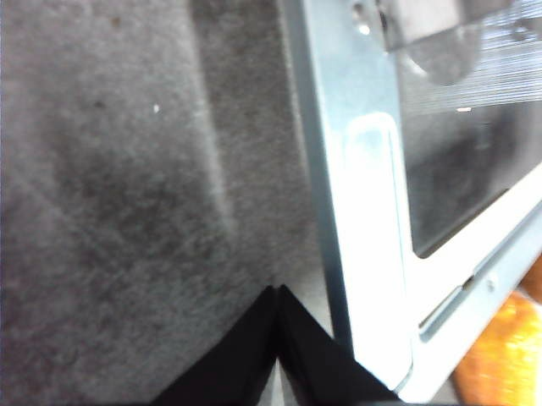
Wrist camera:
Determine whether the spot at [482, 371] or the desk at [128, 195] is closer to the camera. Answer in JSON.

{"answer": "desk at [128, 195]"}

Say the depth of the spot at [190, 96]. Measure in inches. Answer in JSON.

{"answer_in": 4.2}

Of the two, the spot at [413, 168] and the spot at [95, 107], which is closest to the camera? Answer in JSON.

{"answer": "spot at [95, 107]"}

Compare the depth of the spot at [279, 19] and the spot at [362, 310]; which is closer to the camera? Answer in JSON.

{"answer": "spot at [362, 310]"}

Depth of the spot at [216, 386] from the viewer in inches? Answer in JSON.

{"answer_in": 2.8}

